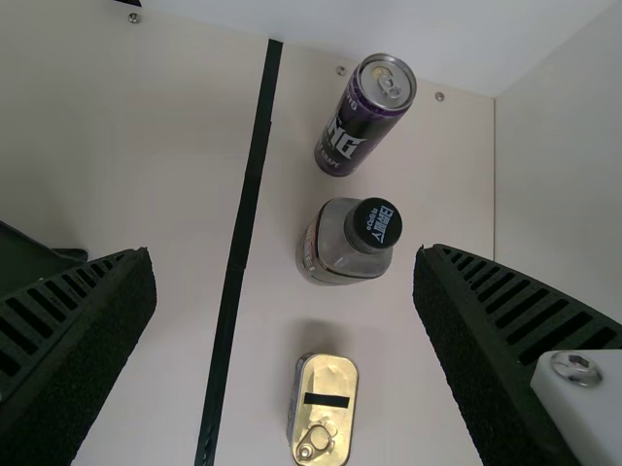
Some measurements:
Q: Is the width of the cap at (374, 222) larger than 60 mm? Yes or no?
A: no
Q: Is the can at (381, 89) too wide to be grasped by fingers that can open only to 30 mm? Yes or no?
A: yes
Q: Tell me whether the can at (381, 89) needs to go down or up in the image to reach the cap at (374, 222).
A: down
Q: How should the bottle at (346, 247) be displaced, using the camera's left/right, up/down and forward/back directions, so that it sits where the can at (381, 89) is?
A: right by 32 mm, up by 131 mm and forward by 24 mm
